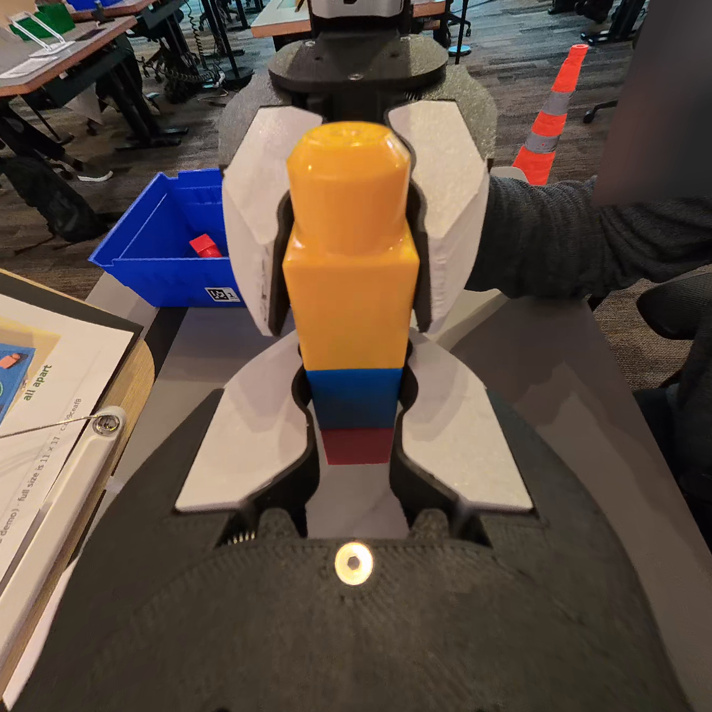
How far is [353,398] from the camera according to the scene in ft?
0.340

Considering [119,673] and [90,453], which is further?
[90,453]

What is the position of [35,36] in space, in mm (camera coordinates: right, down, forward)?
(-1835, -1831, 1710)

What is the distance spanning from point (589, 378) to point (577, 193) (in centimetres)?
19.7

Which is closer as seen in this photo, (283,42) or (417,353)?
(417,353)

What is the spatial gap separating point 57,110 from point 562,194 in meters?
5.074

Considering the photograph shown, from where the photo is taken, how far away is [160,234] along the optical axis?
1.577ft

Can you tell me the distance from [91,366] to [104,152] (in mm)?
3568

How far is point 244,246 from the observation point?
78 millimetres

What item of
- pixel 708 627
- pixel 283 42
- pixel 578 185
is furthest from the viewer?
pixel 283 42

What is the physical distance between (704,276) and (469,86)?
433 mm

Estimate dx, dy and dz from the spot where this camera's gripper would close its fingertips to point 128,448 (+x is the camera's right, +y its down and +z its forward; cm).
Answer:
(-26.5, 11.8, 20.5)

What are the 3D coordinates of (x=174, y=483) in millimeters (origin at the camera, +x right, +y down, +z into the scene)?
(-40, 28, 65)

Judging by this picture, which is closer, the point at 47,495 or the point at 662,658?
the point at 662,658

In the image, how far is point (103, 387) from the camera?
178 millimetres

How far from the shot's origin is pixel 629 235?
0.923 feet

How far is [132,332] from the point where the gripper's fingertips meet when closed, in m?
0.159

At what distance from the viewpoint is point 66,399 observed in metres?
0.168

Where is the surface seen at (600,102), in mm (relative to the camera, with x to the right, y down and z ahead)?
(1825, -1891, 2229)

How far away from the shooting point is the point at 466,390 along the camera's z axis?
92mm

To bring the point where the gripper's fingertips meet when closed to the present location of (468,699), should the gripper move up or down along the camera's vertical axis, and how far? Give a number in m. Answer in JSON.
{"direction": "down", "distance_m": 0.053}

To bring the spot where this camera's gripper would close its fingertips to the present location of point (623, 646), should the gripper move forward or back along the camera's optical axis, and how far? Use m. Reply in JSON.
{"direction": "back", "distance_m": 0.099}

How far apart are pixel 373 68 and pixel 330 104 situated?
0.069 feet

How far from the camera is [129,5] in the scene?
1.946 m

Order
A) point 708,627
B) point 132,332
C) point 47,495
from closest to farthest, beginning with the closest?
point 47,495 < point 132,332 < point 708,627

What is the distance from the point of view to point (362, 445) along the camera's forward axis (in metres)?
0.129

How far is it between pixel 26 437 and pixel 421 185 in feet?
0.719
